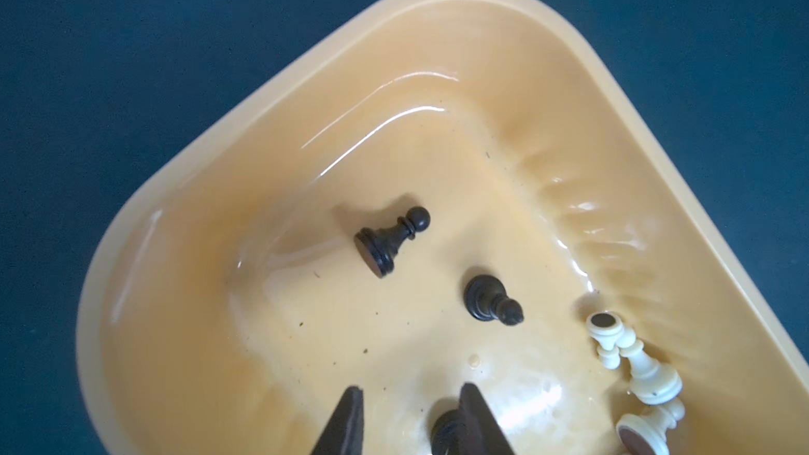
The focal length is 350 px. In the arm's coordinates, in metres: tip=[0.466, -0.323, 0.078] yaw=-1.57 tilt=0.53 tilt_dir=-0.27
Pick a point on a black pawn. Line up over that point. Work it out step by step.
Black pawn: pixel (378, 244)
Spot straight below the gripper: (391, 345)
Error right in the picture ≈ -0.006 m
Error up in the picture ≈ 0.041 m
Picture right, in the arm's axes = (cos(yaw), sin(yaw)) = (cos(-1.57), sin(-1.57)) = (0.001, -1.000)
Picture up, in the arm's axes = (-sin(yaw), cos(yaw)) = (1.000, 0.001)
Move = error right * picture right + error up * picture up = -0.006 * (0.001, -1.000) + 0.041 * (1.000, 0.001) = (0.041, 0.006) m
New position = tip + move = (0.466, -0.323) + (0.041, 0.006) = (0.507, -0.317) m
Distance to move = sqrt(0.041^2 + 0.006^2) = 0.041 m
Already lined up (within 0.02 m)? 0.041 >= 0.02, so no
